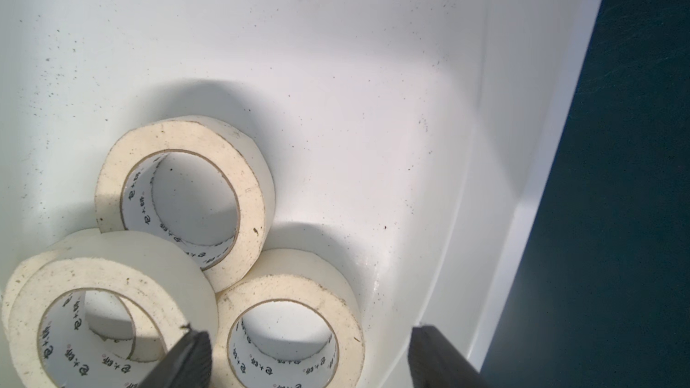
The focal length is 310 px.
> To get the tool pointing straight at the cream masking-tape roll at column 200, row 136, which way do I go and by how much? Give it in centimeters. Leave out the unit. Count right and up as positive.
[-6.3, 2.7]
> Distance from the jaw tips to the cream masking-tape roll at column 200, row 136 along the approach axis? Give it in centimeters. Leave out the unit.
11.9
